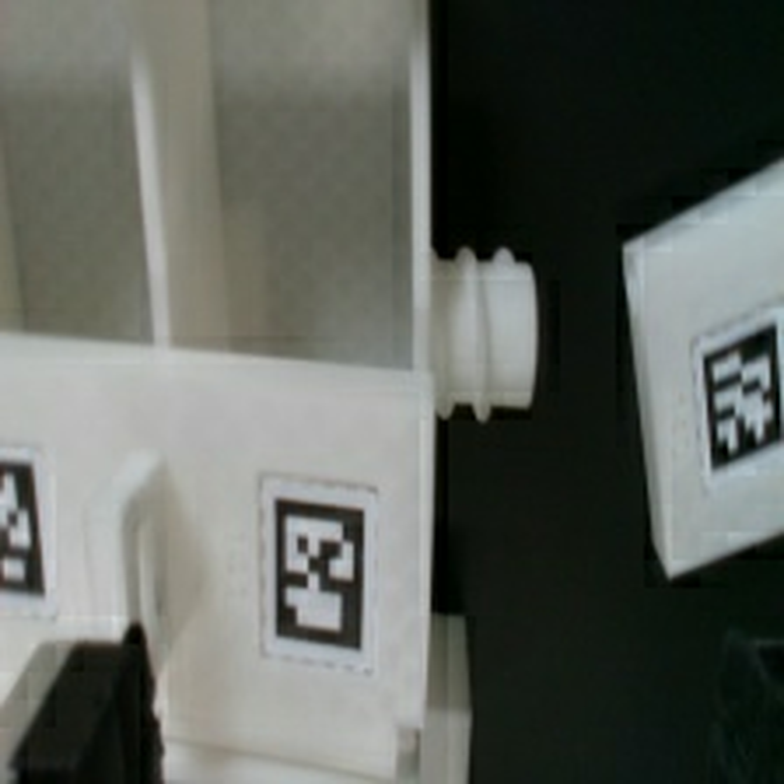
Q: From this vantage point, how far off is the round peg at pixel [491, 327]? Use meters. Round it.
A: approximately 0.13 m
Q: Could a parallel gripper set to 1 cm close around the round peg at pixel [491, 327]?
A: no
